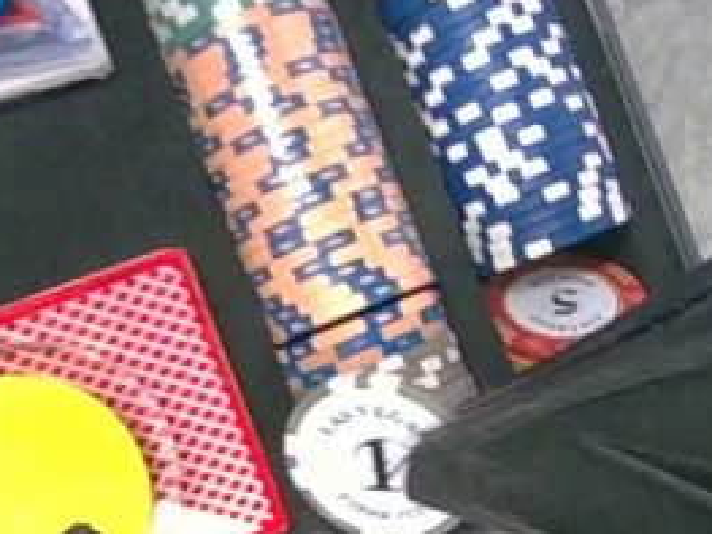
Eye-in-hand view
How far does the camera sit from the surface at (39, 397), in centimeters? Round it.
22 cm
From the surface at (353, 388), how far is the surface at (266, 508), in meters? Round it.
0.03 m
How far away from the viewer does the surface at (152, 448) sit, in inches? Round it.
9 in
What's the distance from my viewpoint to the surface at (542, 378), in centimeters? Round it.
21 cm
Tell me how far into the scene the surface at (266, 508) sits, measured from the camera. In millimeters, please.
244 mm
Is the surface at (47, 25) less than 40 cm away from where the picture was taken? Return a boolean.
true
